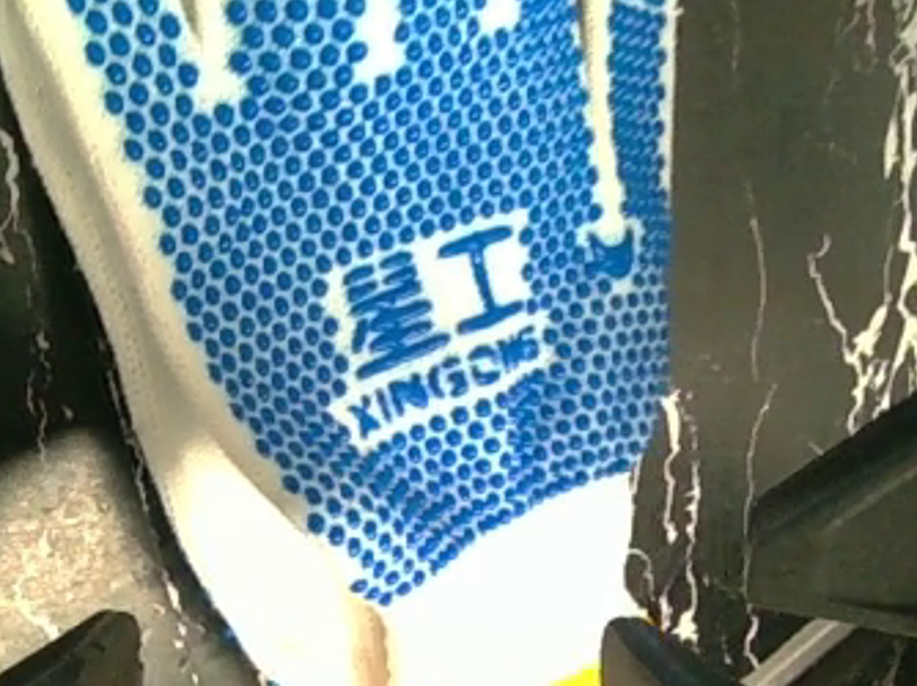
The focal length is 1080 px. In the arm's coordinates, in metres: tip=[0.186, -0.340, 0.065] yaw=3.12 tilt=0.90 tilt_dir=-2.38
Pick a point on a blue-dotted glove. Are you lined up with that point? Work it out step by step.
Blue-dotted glove: at (355, 176)
Where the gripper would land if lowered straight down: (215, 566)
Error right in the picture: about 0.029 m
Error up in the picture: about 0.062 m
Picture right, in the arm's axes = (cos(yaw), sin(yaw)) = (cos(3.12), sin(3.12)) = (-1.000, 0.022)
Picture up, in the arm's axes = (-sin(yaw), cos(yaw)) = (-0.022, -1.000)
Move = error right * picture right + error up * picture up = 0.029 * (-1.000, 0.022) + 0.062 * (-0.022, -1.000) = (-0.030, -0.061) m
New position = tip + move = (0.186, -0.340) + (-0.030, -0.061) = (0.156, -0.401) m
Distance to move = sqrt((-0.030)^2 + (-0.061)^2) = 0.068 m
Lined up (within 0.02 m)? 0.068 >= 0.02, so no
